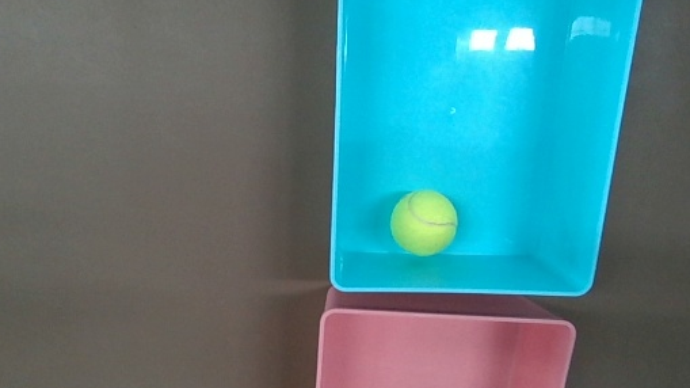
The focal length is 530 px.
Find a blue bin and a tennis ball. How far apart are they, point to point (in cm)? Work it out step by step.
Blue bin: pixel (485, 42), depth ≈ 51.5 cm
Tennis ball: pixel (426, 215), depth ≈ 49.7 cm
Gap in the image plane ≈ 18.3 cm
Depth gap = 51.5 − 49.7 = 1.8 cm
Distance = √(gap in the image plane² + depth gap²) = √(18.3² + 1.8²) = 18.4 cm
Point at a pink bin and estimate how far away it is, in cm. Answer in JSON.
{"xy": [468, 371], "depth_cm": 61.1}
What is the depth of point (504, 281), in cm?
50.4
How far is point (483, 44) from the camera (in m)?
0.515
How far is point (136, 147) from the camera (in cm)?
54.8
